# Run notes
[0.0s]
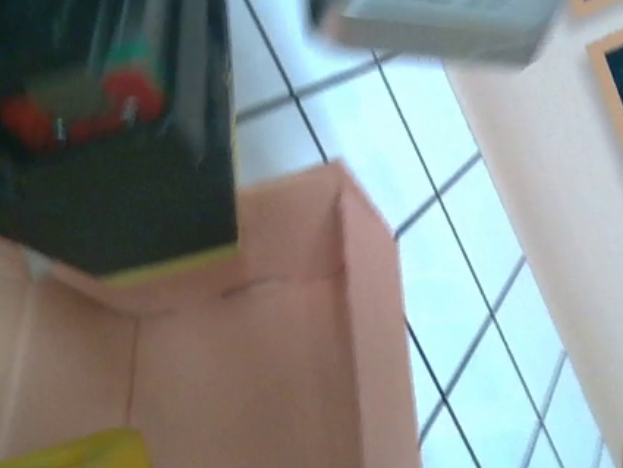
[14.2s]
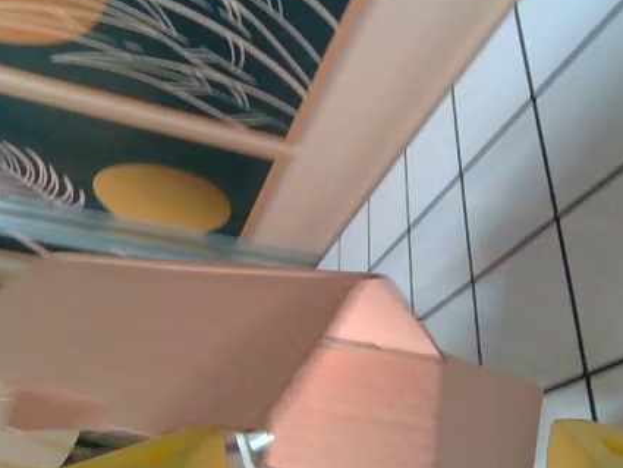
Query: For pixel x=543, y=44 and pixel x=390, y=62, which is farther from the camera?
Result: pixel x=390, y=62
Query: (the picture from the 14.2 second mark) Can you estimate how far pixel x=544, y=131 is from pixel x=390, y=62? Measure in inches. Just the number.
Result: 8.6
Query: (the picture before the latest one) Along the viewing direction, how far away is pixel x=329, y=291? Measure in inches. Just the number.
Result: 6.9
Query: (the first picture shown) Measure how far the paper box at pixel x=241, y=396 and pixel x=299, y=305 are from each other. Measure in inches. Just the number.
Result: 1.4
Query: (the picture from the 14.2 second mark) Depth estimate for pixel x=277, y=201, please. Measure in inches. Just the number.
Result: 31.2
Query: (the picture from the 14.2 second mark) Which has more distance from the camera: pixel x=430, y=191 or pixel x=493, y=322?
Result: pixel x=430, y=191
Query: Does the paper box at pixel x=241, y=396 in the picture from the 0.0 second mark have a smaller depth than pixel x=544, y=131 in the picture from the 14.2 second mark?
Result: yes
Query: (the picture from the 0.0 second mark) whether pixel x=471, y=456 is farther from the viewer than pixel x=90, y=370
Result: yes
